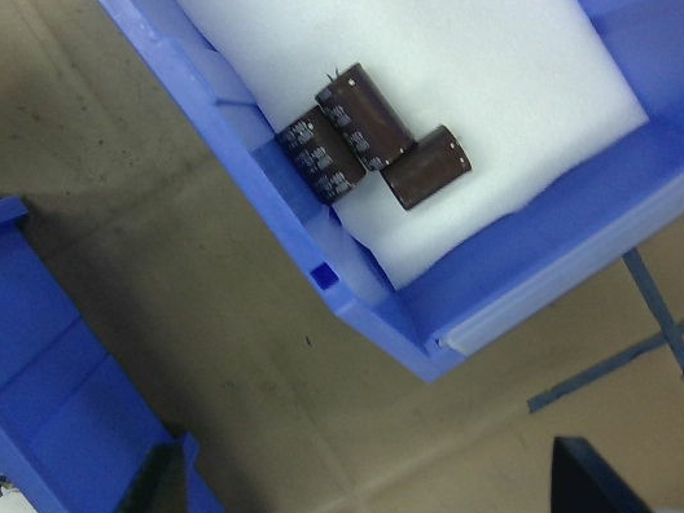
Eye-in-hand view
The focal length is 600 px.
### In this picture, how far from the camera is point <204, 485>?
It's roughly 16.3 inches from the lens.

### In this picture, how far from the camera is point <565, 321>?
It's roughly 15.3 inches from the lens.

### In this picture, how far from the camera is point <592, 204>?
It's roughly 11.7 inches from the lens.

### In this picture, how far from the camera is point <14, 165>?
It's roughly 14.2 inches from the lens.

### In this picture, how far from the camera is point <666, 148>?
It's roughly 11.7 inches from the lens.

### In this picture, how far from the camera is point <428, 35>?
It's roughly 12.5 inches from the lens.

